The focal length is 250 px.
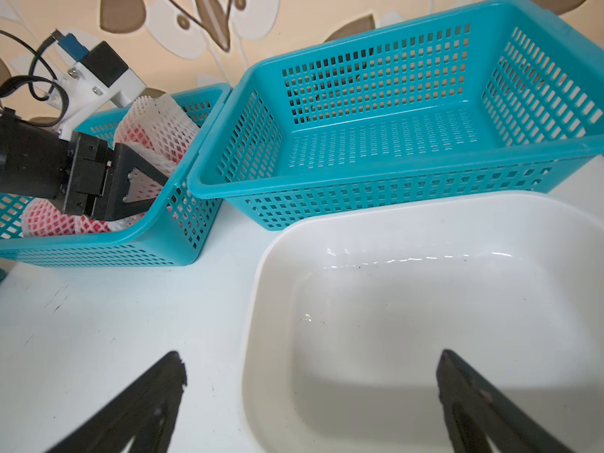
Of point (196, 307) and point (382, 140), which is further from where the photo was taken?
point (382, 140)

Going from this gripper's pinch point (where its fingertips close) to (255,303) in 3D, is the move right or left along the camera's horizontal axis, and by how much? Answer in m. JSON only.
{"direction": "left", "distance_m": 0.037}

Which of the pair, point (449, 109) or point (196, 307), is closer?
point (196, 307)

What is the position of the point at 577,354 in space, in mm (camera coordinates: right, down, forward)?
(189, 82, 172)

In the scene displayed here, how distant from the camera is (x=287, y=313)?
0.238 metres

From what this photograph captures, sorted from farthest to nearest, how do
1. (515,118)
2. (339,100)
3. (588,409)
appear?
1. (339,100)
2. (515,118)
3. (588,409)

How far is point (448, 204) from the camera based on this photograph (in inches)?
7.84

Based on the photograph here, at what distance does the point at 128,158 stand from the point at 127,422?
254 millimetres

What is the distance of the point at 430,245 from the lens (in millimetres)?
232

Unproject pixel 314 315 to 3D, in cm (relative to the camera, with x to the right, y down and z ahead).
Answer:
(1.2, 7.8, 24.0)

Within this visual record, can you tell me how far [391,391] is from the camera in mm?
191

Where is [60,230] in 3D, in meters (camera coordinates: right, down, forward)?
(-0.305, 0.005, 0.325)

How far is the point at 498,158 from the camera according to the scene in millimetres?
166

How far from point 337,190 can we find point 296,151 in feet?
0.670

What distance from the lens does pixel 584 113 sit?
20.2cm

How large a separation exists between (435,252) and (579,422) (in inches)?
5.09

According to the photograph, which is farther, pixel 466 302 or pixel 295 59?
pixel 295 59

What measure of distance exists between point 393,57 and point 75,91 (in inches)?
14.40

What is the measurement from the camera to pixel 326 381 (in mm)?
207

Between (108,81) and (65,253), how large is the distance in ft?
0.640

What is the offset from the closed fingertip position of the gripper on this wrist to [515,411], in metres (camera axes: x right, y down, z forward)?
(0.056, -0.003, -0.028)

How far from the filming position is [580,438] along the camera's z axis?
5.95 inches

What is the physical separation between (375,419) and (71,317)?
1.226 ft

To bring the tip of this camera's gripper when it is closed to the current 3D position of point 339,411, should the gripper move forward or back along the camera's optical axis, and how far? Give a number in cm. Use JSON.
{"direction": "forward", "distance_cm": 9.7}

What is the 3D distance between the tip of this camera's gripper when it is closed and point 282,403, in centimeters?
12.9

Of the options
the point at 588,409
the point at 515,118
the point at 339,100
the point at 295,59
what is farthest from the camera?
the point at 339,100

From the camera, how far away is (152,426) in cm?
8.3
